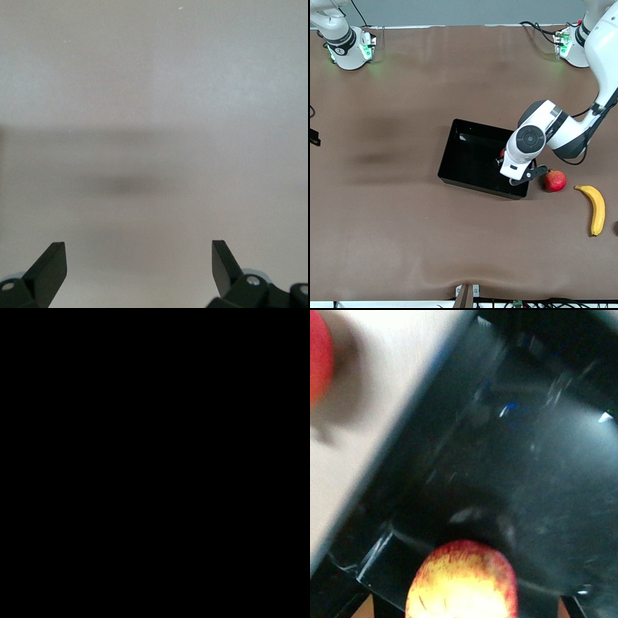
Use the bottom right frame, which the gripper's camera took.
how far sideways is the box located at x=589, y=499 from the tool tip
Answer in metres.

right: 0.082 m

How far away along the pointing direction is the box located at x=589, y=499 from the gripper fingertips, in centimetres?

approximately 5.6 cm

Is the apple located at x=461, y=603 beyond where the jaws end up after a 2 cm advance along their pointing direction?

no

